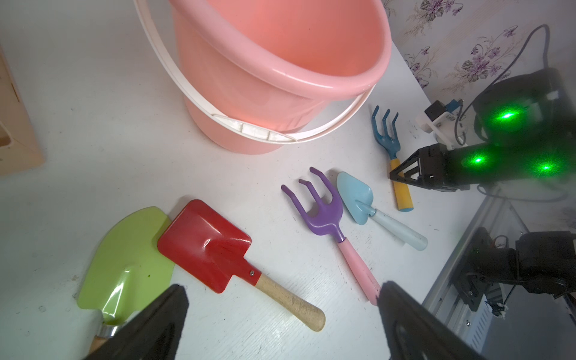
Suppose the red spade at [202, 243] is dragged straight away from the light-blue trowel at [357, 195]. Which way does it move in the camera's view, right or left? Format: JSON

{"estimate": "left"}

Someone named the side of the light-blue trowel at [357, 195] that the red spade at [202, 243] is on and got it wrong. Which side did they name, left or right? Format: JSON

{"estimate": "right"}

